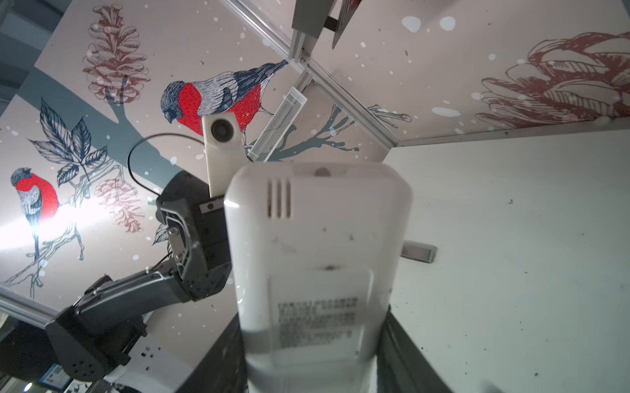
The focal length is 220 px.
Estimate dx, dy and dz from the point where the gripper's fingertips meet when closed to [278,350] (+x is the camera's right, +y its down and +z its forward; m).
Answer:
(-0.011, 0.001, -0.017)

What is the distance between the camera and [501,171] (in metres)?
0.357

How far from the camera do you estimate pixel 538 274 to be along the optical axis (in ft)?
0.821

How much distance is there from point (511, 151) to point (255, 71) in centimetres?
66.3

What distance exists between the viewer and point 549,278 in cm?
24.1

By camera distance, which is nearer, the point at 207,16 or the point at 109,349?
the point at 109,349

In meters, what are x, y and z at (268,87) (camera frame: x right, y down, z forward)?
(-0.142, -0.312, 0.697)

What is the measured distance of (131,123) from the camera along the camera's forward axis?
64.3cm

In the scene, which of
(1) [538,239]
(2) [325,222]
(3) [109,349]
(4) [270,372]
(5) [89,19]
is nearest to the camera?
(2) [325,222]

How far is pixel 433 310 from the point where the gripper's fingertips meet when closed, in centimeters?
31.4

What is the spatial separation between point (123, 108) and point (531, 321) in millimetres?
943

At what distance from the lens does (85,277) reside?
2.226ft

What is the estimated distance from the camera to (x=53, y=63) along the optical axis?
0.589 m

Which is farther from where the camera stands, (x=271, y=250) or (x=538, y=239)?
(x=538, y=239)

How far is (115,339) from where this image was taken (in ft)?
1.136

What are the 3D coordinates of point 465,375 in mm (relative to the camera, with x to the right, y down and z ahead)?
(175, 198, 255)

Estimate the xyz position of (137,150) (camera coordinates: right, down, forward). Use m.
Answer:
(-0.524, -0.118, 0.656)

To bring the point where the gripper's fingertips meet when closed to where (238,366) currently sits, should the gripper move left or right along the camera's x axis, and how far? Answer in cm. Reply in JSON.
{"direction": "left", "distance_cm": 2.5}

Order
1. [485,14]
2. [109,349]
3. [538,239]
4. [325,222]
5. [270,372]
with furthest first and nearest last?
[109,349] > [485,14] > [538,239] > [270,372] > [325,222]

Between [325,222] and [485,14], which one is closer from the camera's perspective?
[325,222]

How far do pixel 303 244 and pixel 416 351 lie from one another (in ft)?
0.163

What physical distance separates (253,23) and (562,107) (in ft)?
2.354

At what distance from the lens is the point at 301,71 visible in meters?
0.695

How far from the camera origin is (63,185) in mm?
633

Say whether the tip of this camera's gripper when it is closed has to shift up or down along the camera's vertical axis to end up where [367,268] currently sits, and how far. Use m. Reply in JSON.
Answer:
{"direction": "up", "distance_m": 0.029}

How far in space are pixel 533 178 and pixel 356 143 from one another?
51.2 centimetres

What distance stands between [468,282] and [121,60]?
3.067 feet
